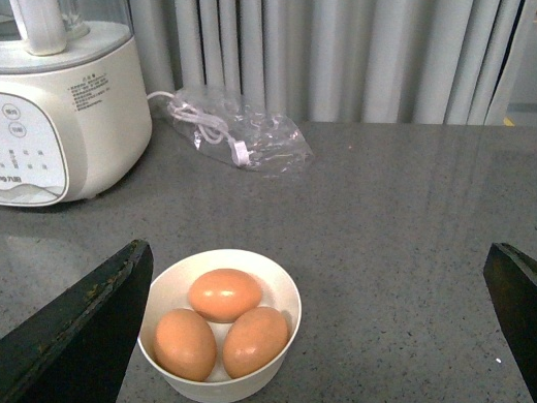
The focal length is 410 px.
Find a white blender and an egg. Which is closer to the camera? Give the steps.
White blender: pixel (49, 122), depth ≈ 39.0 cm
Egg: pixel (185, 341), depth ≈ 27.8 cm
Depths: 27.8 < 39.0
Closer: egg
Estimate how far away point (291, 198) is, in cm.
49.2
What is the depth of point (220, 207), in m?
0.48
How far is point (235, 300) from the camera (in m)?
0.31
